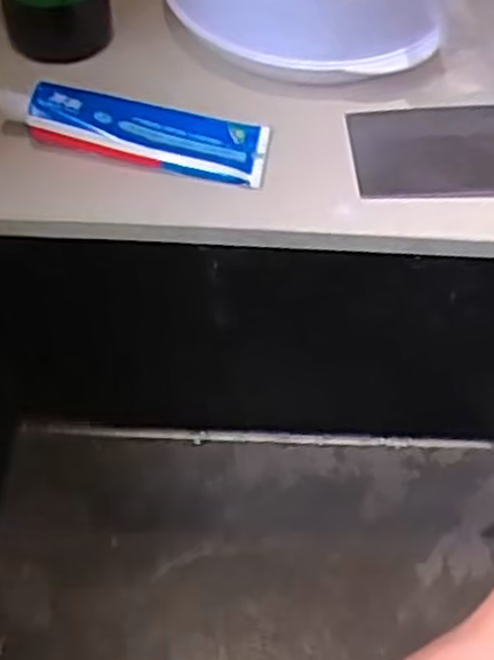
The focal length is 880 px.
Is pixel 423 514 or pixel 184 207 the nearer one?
pixel 184 207

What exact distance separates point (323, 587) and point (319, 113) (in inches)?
12.85

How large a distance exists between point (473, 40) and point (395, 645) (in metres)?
0.402

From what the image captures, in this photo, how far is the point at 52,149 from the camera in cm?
54.0

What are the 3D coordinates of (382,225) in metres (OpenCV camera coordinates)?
(0.080, -0.062, 0.515)

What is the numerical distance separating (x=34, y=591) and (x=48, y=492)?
0.236ft

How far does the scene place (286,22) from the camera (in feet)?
1.802

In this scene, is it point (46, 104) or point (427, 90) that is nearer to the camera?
point (46, 104)

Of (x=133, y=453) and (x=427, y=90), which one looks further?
(x=133, y=453)

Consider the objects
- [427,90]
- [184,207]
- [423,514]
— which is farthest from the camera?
[423,514]

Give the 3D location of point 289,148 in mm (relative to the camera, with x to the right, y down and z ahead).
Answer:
(29, -123, 592)

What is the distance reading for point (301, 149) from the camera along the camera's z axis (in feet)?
1.944

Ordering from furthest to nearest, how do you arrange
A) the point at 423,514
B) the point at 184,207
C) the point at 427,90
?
1. the point at 423,514
2. the point at 427,90
3. the point at 184,207

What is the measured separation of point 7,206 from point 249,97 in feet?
0.586

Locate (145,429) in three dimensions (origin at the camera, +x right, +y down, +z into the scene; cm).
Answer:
(-7.7, 7.6, 68.4)

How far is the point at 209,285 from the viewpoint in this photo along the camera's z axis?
1.828ft

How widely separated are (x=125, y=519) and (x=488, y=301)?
0.297 metres

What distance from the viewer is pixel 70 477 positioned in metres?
0.657

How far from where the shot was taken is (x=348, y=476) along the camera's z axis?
0.667 metres

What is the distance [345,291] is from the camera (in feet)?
1.847

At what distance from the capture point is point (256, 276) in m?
0.547

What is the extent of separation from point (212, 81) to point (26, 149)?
0.447ft

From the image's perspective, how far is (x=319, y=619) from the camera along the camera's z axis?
604mm
